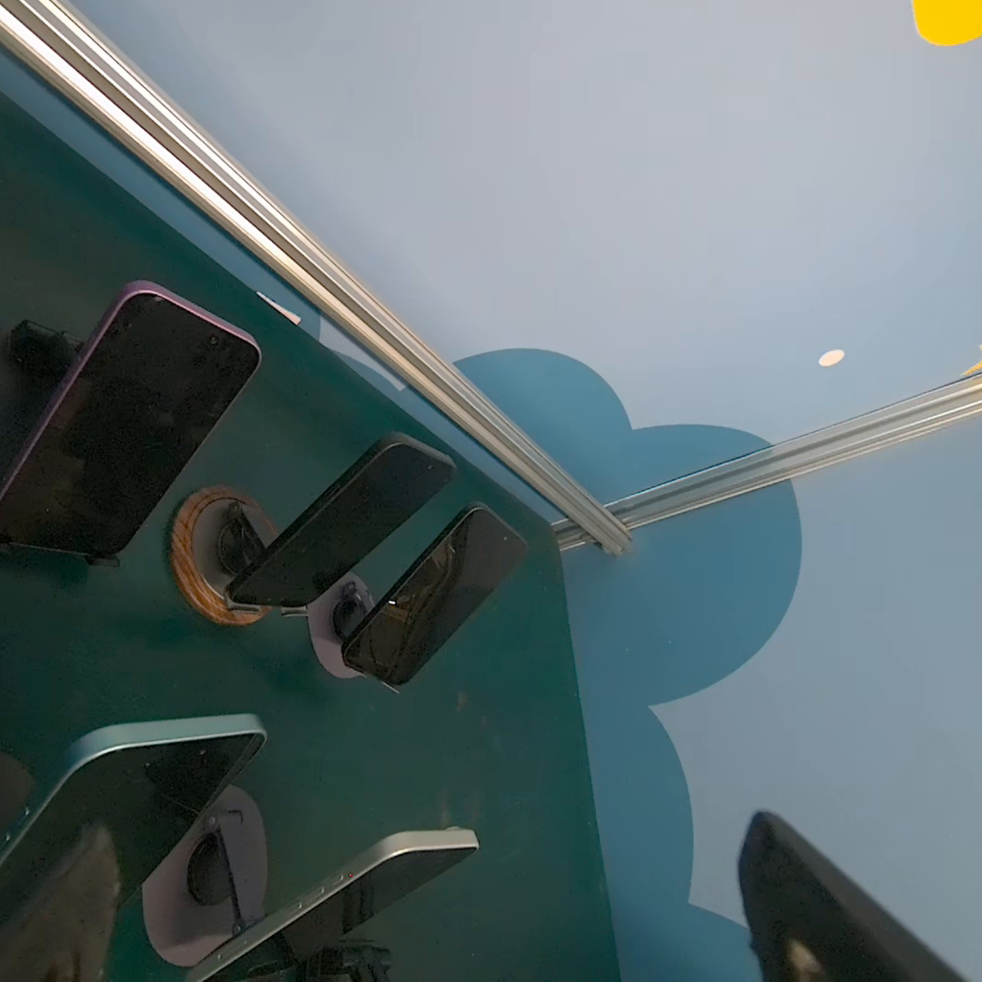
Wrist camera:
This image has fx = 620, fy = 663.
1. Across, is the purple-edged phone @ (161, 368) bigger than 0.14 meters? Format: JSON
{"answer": false}
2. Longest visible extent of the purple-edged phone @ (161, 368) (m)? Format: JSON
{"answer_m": 0.144}
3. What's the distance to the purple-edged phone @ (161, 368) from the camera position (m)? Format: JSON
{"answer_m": 0.279}
